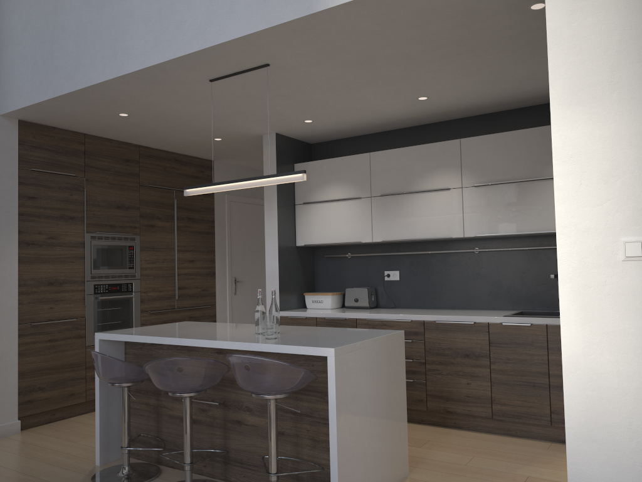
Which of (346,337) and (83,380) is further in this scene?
(83,380)

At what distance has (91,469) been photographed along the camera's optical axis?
3513mm

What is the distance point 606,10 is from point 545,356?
2468 mm

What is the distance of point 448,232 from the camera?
452 centimetres

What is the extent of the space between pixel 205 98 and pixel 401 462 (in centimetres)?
281

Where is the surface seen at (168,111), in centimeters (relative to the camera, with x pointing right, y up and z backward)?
(-120, 102, -439)

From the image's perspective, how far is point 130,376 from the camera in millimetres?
3254

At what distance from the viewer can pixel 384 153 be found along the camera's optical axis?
191 inches

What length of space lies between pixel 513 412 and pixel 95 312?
6387 millimetres

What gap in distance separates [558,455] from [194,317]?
3.84 meters

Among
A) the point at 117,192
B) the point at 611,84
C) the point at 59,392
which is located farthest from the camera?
the point at 117,192

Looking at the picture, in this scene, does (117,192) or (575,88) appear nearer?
(575,88)

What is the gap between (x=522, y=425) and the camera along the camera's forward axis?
12.9 ft

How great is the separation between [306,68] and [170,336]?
1.86 meters

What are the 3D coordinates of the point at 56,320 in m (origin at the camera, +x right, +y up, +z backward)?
(-2.24, -0.67, -4.71)

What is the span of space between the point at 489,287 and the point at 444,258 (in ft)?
1.51

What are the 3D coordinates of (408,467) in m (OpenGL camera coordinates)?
(0.51, -1.33, -3.27)

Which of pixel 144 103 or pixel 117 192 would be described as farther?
pixel 117 192

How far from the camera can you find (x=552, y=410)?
12.4 ft

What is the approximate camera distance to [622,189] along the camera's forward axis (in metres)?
2.01

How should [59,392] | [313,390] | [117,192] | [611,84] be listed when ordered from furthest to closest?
[117,192] → [59,392] → [313,390] → [611,84]

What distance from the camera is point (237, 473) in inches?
126

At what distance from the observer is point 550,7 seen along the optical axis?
2.16 metres
